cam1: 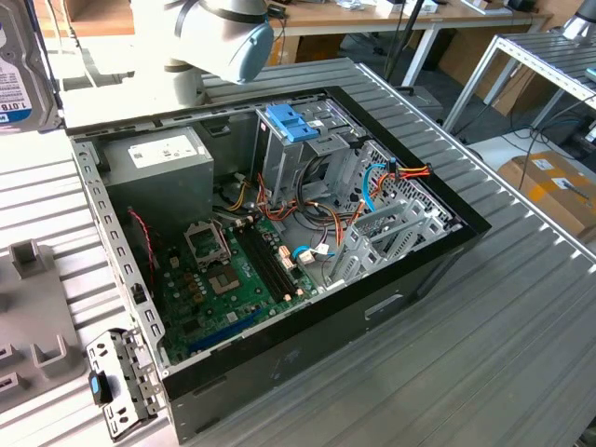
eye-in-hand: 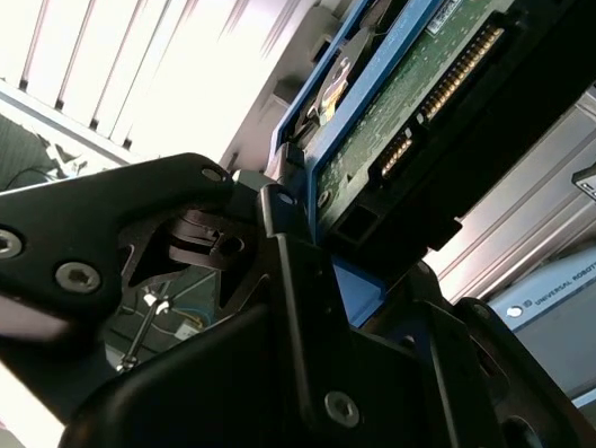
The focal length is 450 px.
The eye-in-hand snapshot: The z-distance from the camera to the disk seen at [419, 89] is 0.112 m.
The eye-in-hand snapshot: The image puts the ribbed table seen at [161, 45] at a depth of 0.432 m.
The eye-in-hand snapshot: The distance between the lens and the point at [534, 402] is 0.104 m.
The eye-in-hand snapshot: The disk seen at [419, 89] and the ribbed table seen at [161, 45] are 0.387 m apart.
